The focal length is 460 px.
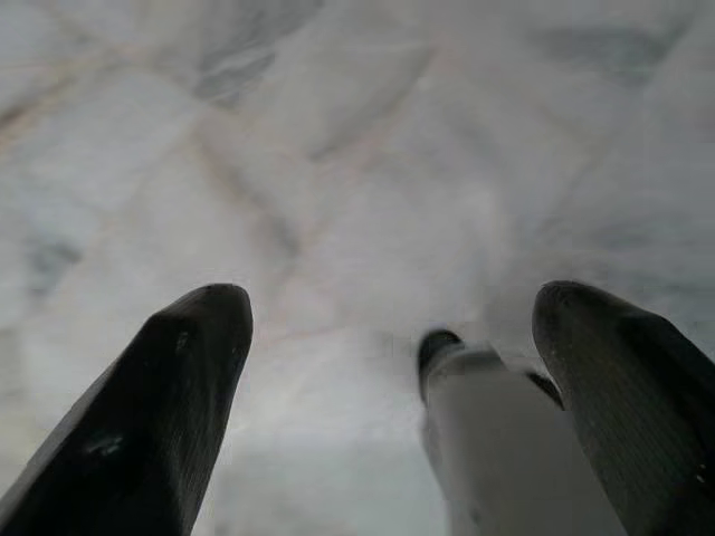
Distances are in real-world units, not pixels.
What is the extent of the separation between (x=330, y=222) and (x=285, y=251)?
0.252ft

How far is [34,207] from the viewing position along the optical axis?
2.603 ft

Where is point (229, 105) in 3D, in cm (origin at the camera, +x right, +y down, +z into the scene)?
(-21.0, -25.9, 71.9)

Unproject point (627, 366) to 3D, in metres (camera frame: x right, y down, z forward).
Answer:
(0.041, 0.015, 0.070)

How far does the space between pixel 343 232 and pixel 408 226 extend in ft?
0.304

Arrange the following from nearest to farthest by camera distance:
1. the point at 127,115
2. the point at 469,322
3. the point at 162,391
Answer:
the point at 162,391 → the point at 469,322 → the point at 127,115

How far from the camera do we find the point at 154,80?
780 mm

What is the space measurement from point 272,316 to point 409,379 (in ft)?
0.700

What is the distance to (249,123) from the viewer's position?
0.698m

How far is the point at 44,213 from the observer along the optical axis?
0.790 metres

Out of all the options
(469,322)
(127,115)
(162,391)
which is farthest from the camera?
(127,115)

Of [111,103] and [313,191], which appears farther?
[111,103]

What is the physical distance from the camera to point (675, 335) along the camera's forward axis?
0.231 feet

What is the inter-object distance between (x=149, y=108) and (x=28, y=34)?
28.0 cm

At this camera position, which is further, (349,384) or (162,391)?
(349,384)

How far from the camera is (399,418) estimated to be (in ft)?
2.070

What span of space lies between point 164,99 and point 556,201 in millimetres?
657

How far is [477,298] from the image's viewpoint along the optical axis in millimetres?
634

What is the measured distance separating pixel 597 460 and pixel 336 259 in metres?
0.580

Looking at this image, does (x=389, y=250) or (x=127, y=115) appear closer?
(x=389, y=250)

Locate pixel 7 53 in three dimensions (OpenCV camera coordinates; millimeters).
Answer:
(-639, -389, 815)

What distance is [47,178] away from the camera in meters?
0.798

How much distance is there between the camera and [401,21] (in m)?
0.741
